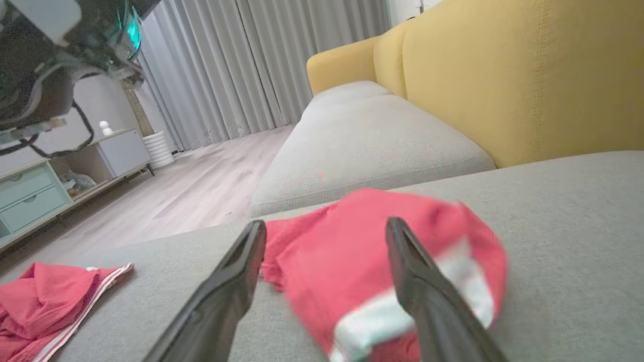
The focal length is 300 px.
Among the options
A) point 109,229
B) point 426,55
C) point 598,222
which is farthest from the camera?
point 109,229

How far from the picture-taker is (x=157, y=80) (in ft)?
12.16

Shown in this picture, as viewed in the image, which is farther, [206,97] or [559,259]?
[206,97]

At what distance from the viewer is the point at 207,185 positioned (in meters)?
2.17

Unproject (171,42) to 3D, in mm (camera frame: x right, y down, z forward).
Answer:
(-1761, -1622, 3553)

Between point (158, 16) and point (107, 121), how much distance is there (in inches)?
54.49

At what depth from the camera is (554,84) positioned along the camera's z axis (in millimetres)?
489

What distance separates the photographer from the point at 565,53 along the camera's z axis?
1.537 feet

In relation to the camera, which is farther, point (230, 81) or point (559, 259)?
point (230, 81)

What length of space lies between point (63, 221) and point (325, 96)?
7.501 feet

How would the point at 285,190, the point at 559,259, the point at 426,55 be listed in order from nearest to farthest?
the point at 559,259 → the point at 285,190 → the point at 426,55

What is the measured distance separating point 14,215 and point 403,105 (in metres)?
2.26

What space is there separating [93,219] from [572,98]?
2700 mm

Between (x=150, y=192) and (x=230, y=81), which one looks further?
(x=230, y=81)

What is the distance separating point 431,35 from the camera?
978 millimetres

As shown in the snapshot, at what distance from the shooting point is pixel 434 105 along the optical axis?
1.06 metres

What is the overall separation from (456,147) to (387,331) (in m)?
0.56

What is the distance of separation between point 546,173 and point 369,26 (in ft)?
11.49

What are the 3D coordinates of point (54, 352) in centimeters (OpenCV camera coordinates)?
(-27.0, 17.2, 27.3)

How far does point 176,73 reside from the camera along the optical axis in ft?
12.06

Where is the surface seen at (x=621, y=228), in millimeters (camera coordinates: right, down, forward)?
(269, 42, 252)

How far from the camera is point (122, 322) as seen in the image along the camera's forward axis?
0.30 metres

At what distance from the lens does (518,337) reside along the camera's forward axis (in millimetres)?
184
